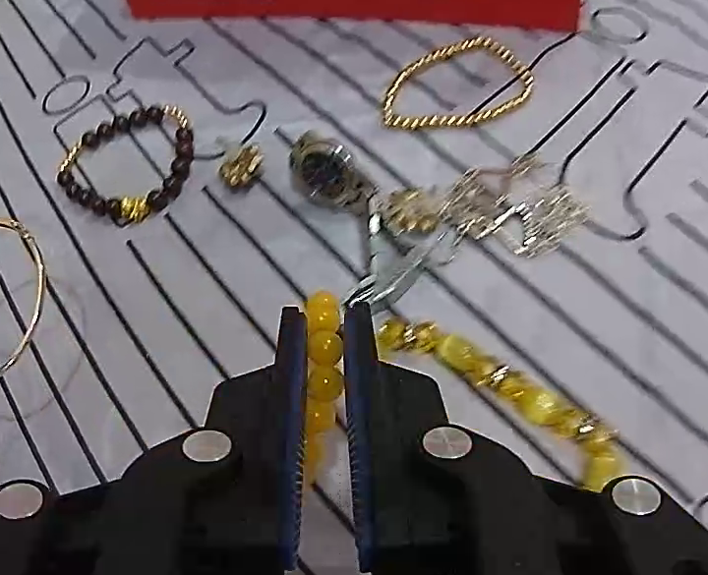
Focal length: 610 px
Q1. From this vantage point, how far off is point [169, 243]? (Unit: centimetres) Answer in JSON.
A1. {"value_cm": 22.4}

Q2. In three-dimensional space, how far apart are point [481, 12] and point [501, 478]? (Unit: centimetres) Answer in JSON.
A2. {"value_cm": 22.5}

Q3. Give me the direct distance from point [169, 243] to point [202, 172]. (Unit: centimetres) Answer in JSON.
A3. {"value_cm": 3.3}

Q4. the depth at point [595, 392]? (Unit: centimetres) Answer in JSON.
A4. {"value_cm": 17.8}

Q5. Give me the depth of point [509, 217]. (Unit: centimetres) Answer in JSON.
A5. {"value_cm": 20.8}

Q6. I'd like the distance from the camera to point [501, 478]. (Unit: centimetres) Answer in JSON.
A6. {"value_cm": 7.0}

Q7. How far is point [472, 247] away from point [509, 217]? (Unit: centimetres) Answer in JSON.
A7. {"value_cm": 1.8}

